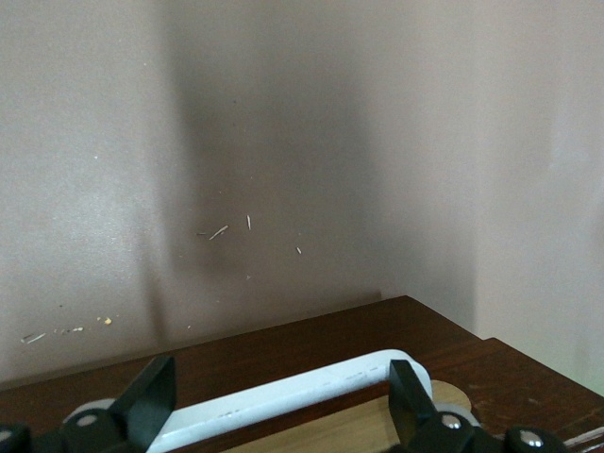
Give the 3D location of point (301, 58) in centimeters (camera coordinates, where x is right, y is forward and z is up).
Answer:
(-0.3, 27.1, 12.8)

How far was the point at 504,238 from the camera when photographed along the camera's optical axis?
0.362 metres

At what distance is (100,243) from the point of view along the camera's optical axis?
0.250m

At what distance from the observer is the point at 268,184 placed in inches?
11.02

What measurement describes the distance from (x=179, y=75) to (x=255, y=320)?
0.189m

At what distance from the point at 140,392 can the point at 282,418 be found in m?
0.085

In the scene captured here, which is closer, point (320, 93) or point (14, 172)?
point (14, 172)

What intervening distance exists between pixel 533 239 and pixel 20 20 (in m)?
0.454

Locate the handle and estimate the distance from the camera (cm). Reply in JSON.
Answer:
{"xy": [284, 397], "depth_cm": 13.8}

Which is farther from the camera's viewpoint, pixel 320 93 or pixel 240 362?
pixel 320 93

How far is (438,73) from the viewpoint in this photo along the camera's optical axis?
1.012ft

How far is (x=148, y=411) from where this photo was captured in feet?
0.423

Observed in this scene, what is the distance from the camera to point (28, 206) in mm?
233

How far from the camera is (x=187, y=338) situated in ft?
0.917

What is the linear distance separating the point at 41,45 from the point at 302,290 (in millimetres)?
240

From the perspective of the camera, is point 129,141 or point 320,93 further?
point 320,93

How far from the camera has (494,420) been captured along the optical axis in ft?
0.599

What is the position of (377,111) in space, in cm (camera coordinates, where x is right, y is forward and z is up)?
(5.9, 29.7, 9.7)
